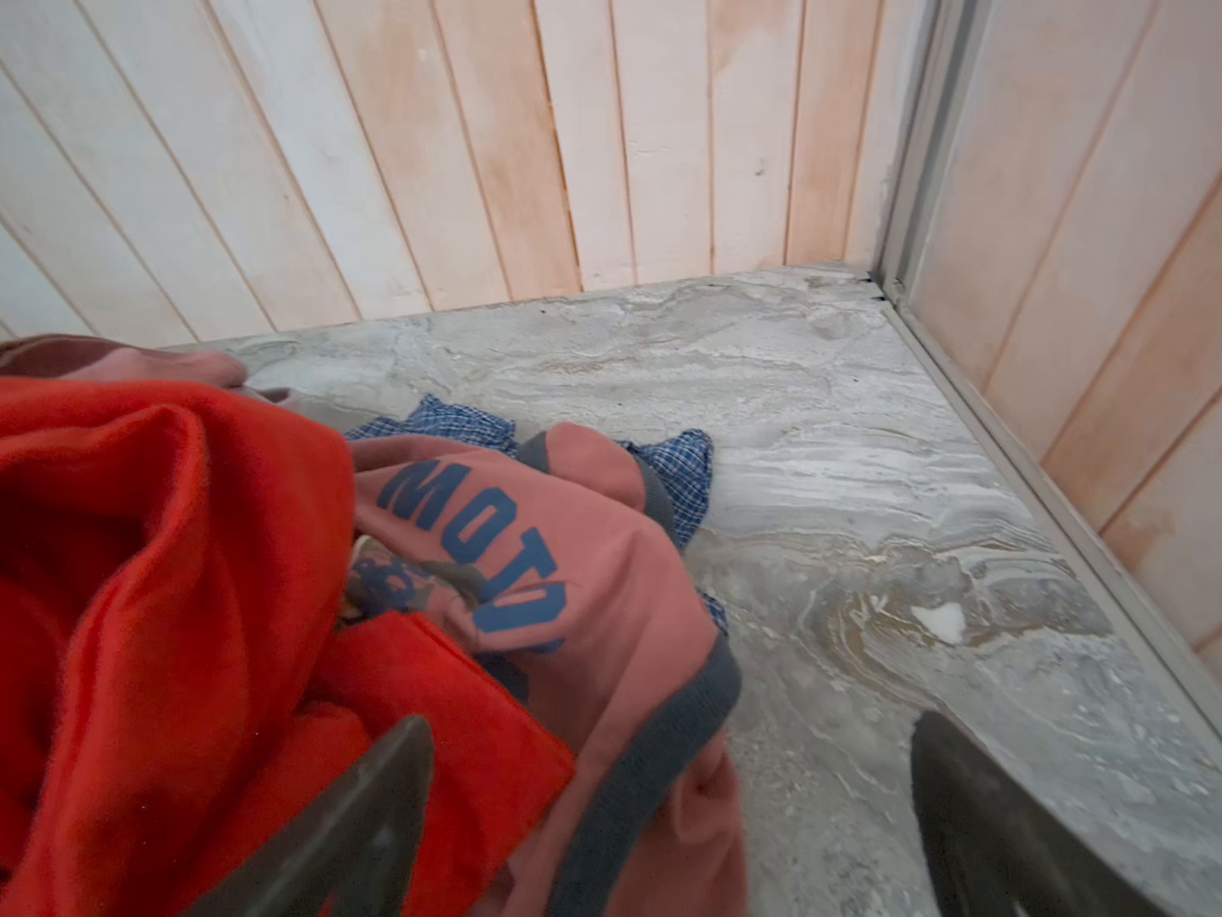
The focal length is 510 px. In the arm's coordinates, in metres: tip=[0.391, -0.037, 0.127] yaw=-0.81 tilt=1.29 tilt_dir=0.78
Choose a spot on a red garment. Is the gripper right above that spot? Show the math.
Red garment: at (177, 701)
Spot straight below the gripper: (687, 836)
Error right in the picture ≈ -0.086 m
Error up in the picture ≈ 0.005 m
Picture right, in the arm's axes = (cos(yaw), sin(yaw)) = (cos(-0.81), sin(-0.81)) = (0.689, -0.724)
Picture up, in the arm's axes = (-sin(yaw), cos(yaw)) = (0.724, 0.689)
Move = error right × picture right + error up × picture up = -0.086 × (0.689, -0.724) + 0.005 × (0.724, 0.689) = (-0.056, 0.066) m
Target = tip + move = (0.391, -0.037) + (-0.056, 0.066) = (0.335, 0.029) m
Distance to move = √((-0.056)² + 0.066²) = 0.087 m
Lined up (within 0.02 m)? 0.087 ≥ 0.02, so no
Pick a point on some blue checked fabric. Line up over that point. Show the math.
Blue checked fabric: at (681, 456)
Spot straight below the gripper: (687, 836)
Error right in the picture ≈ 0.001 m
Error up in the picture ≈ 0.155 m
Picture right, in the arm's axes = (cos(yaw), sin(yaw)) = (cos(-0.81), sin(-0.81)) = (0.689, -0.724)
Picture up, in the arm's axes = (-sin(yaw), cos(yaw)) = (0.724, 0.689)
Move = error right × picture right + error up × picture up = 0.001 × (0.689, -0.724) + 0.155 × (0.724, 0.689) = (0.113, 0.106) m
Target = tip + move = (0.391, -0.037) + (0.113, 0.106) = (0.504, 0.069) m
Distance to move = √(0.113² + 0.106²) = 0.155 m
Already lined up (within 0.02 m)? 0.155 ≥ 0.02, so no
